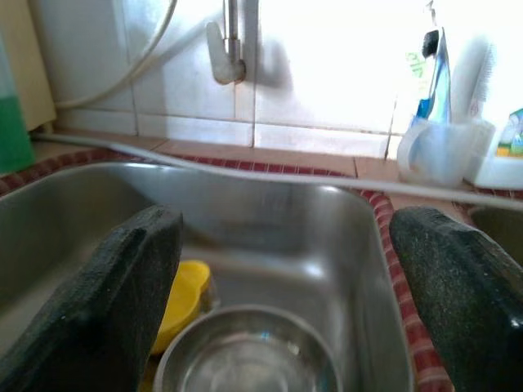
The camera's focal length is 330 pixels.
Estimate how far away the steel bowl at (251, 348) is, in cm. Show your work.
Actual span ~ 15.4 cm
Endpoints: (168, 348), (327, 348)
Apparent span = 327 - 168 = 159 px
Depth = focal length * actual span / apparent span = 330 * 15.4 / 159 = 32.0 cm
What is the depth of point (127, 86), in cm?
48.2
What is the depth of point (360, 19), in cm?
39.7
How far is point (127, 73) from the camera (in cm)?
47.1
